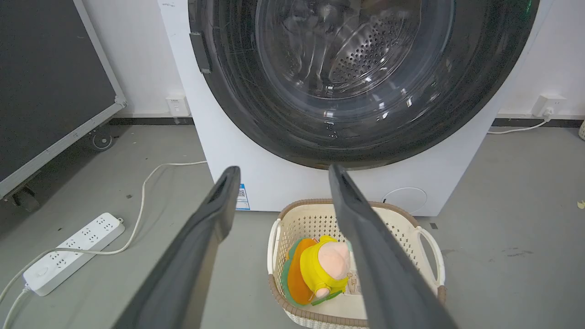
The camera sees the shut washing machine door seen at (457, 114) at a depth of 37 centimetres.
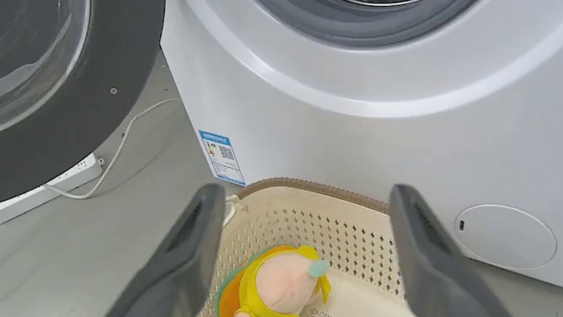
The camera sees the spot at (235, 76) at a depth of 57 centimetres.
